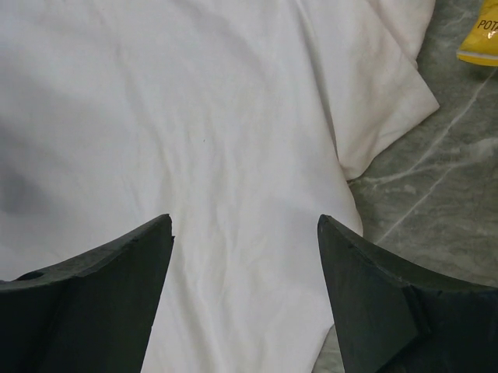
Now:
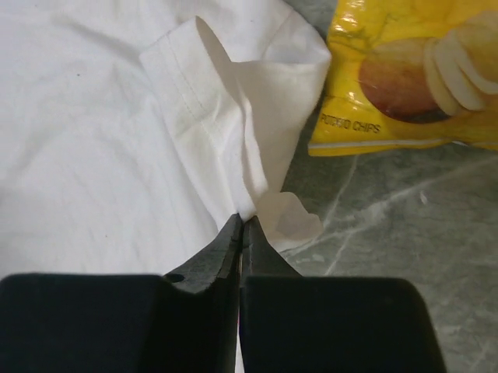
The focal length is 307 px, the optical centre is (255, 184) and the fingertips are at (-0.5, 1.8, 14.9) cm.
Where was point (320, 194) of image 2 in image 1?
[429, 123]
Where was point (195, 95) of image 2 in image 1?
out of view
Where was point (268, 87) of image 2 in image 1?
out of view
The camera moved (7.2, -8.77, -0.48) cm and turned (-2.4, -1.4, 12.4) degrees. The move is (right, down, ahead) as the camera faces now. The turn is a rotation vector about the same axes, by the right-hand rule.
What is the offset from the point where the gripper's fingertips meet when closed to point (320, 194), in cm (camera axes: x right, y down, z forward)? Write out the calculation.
Match in image 1: (429, 123)
Lens distortion: small
With the camera's turn undone = (429, 123) rotated by (2.4, 1.4, -12.4) degrees = (422, 71)
Shift in y = 71 - 194 = -123 px
Pixels from centre = 71 - 184 = -113 px
Depth = (focal length * move down - pixels from centre * move ahead) / shift = (307 * (-8.77) - (-113) * (-0.48)) / (-123) = (-2692.39 - 54.24) / (-123) = -2746.63 / (-123) = 22.3 cm
Right of the camera = (x - centre x) * depth / focal length = (320 - 255) * 22.3 / 307 = 4.7 cm
Down from the camera = (y - centre y) * depth / focal length = (194 - 184) * 22.3 / 307 = 0.7 cm
From the fingertips = (right, down, depth) - fingertips = (4.7, 0.7, 22.3) - (-0.5, 1.8, 14.9) = (5.2, -1.1, 7.4) cm
Between the fingers? no
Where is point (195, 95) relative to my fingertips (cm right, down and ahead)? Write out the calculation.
Match in image 1: out of view, so can't triangulate
Depth ≈ 14.4 cm
Right of the camera = (x - centre x) * depth / focal length = (195 - 255) * 14.4 / 307 = -2.8 cm
Down from the camera = (y - centre y) * depth / focal length = (95 - 184) * 14.4 / 307 = -4.2 cm
From the fingertips = (right, down, depth) - fingertips = (-2.8, -4.2, 14.4) - (-0.5, 1.8, 14.9) = (-2.3, -6.0, -0.5) cm
Between the fingers? no
